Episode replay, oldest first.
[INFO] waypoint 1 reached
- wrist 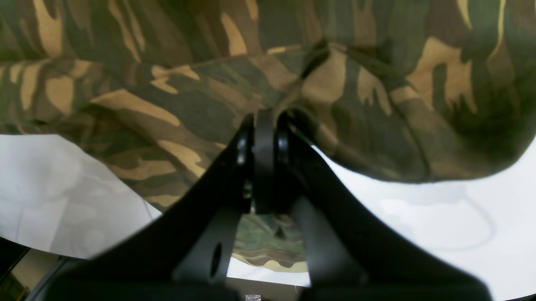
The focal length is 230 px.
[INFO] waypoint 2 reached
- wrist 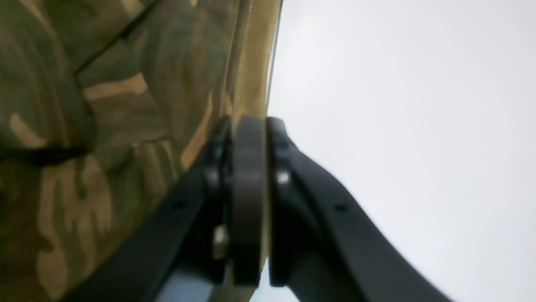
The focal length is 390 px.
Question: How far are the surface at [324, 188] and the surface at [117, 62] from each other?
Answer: 16 centimeters

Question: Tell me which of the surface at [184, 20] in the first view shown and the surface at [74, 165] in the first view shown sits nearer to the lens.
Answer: The surface at [184, 20] in the first view shown

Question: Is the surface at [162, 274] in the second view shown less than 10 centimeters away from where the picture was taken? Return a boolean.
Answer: True

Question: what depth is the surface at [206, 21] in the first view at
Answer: 11 centimeters

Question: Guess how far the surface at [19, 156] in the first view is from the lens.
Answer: 19 centimeters

